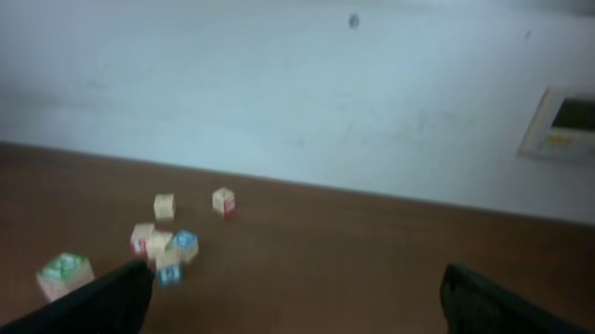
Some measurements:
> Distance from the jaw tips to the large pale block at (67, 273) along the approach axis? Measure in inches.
About 5.4 inches along the axis.
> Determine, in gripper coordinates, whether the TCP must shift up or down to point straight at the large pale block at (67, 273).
Move the gripper down.
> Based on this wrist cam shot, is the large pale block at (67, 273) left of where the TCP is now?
yes
